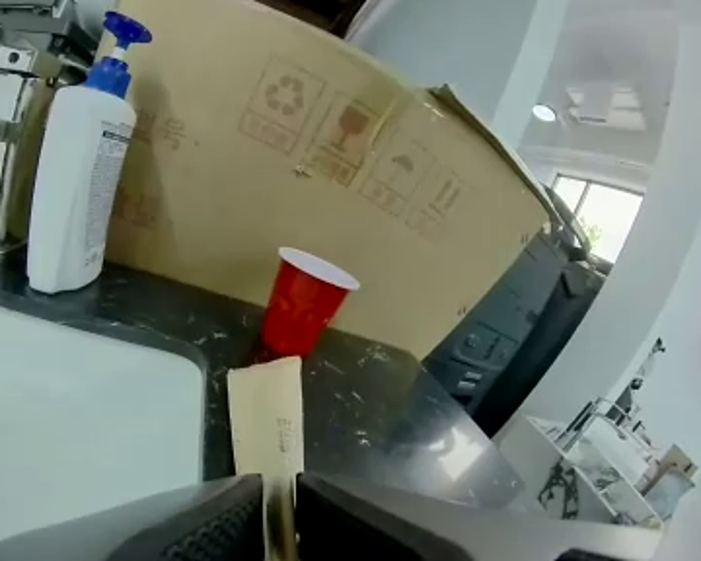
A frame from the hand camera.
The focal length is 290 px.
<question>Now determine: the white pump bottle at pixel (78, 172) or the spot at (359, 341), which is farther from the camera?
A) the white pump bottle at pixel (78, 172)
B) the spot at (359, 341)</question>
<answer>B</answer>
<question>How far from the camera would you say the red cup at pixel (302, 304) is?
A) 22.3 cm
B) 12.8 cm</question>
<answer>A</answer>
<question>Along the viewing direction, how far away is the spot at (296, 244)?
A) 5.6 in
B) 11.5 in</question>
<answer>B</answer>
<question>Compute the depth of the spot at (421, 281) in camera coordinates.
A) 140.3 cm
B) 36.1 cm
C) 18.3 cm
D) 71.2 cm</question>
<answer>B</answer>
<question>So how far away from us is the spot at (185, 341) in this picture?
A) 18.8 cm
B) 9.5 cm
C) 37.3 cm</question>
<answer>A</answer>
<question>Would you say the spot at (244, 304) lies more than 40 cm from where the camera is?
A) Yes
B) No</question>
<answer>B</answer>
